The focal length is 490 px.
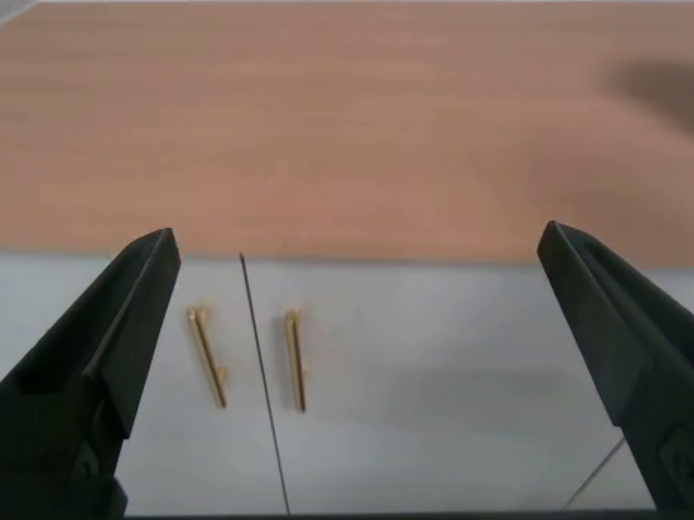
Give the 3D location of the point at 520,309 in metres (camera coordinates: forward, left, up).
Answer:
(0.403, -0.141, -0.040)

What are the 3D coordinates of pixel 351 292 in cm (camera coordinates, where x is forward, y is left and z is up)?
(38.8, -0.3, -2.6)

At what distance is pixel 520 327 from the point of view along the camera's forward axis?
424 millimetres

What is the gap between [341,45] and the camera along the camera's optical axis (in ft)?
2.122

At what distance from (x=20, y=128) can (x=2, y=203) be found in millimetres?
129

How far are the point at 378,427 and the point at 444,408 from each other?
0.086 m

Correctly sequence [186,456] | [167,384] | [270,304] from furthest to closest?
[186,456]
[167,384]
[270,304]

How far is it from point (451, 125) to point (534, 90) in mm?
139

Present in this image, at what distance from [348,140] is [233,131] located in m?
0.109

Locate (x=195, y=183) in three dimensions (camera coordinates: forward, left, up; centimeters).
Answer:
(39.2, 12.2, 6.2)

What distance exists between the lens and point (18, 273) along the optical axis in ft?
1.205

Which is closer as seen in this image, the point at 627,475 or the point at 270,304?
the point at 270,304

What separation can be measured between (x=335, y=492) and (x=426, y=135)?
56.2 cm

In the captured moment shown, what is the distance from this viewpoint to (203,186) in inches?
15.31

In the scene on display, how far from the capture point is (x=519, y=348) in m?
0.449

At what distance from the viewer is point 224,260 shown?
36.1 cm

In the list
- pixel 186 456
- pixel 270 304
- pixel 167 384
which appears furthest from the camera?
pixel 186 456

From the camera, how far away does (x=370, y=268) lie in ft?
1.199

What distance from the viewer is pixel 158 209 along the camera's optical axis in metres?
0.365

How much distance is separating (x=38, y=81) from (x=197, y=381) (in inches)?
15.26

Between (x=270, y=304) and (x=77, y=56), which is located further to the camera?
(x=77, y=56)

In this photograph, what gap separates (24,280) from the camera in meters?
0.375

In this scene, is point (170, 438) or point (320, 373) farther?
point (170, 438)
